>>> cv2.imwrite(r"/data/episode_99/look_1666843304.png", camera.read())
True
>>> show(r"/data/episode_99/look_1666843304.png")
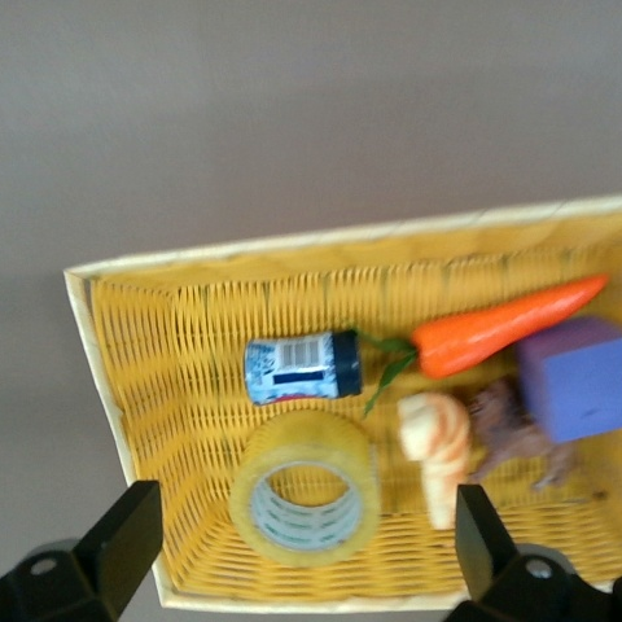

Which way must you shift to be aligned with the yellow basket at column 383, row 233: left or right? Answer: right
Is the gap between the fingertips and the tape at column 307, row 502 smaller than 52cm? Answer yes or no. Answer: yes
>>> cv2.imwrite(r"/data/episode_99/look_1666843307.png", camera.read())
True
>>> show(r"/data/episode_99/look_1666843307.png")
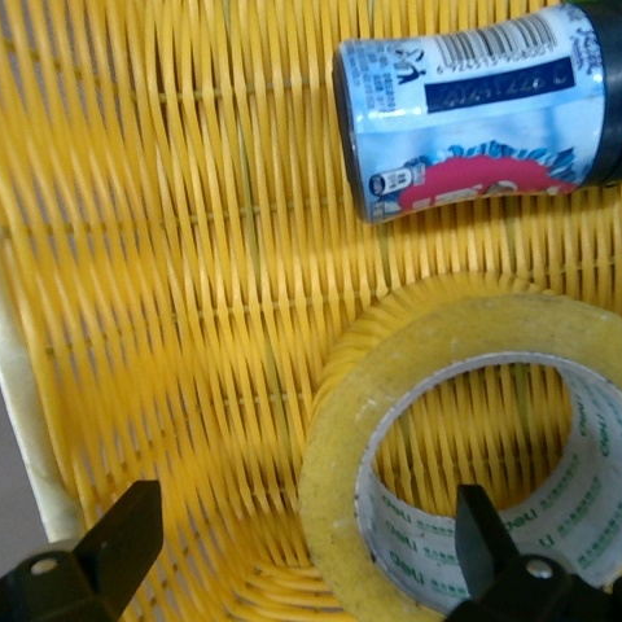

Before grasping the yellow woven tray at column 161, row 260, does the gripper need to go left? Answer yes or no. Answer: yes
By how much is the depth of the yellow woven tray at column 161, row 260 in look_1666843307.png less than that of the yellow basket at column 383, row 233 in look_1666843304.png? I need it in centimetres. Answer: 11.7cm
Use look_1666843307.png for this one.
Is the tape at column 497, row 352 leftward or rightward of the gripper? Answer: right
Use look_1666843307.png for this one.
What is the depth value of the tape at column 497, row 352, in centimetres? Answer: 12.5cm
